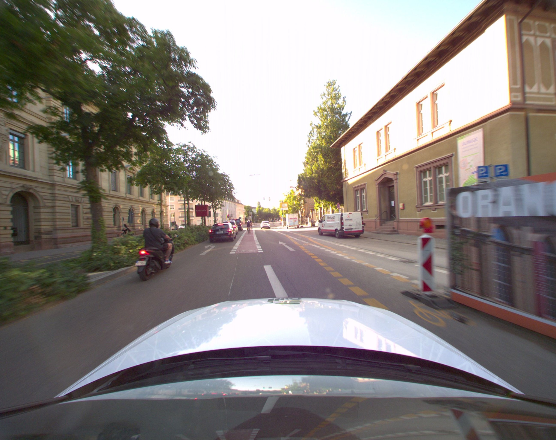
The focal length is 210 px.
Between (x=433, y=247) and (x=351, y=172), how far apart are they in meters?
20.6

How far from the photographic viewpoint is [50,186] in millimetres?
17900

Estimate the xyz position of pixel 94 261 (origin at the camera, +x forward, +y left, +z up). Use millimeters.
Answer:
(7089, 6385, -1443)

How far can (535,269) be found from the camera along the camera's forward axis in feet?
8.65

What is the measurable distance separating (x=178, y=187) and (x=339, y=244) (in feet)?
36.1

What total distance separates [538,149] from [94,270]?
59.1ft

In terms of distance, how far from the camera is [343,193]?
24931 millimetres

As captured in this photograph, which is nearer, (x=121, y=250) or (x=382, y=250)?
(x=121, y=250)

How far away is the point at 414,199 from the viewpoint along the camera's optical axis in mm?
14264

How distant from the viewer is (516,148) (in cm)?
888

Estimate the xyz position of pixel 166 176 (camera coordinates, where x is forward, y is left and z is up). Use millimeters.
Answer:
(14135, 7846, 2862)

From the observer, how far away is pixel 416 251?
3935 mm

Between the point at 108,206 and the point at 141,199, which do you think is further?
the point at 141,199

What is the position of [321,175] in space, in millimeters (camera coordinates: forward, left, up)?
(25824, -4842, 5256)

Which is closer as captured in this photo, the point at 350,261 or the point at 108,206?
the point at 350,261

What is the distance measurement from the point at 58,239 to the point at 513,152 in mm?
30969

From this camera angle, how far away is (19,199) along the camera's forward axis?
55.6 feet

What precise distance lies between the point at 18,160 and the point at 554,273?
92.4 ft

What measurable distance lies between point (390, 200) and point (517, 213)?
16.5 meters

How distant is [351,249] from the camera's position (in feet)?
34.4

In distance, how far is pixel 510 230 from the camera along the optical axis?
2.87 meters

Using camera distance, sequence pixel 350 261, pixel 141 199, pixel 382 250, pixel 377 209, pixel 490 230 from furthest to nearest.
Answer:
1. pixel 141 199
2. pixel 377 209
3. pixel 382 250
4. pixel 350 261
5. pixel 490 230

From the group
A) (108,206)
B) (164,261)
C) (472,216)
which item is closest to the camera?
(472,216)
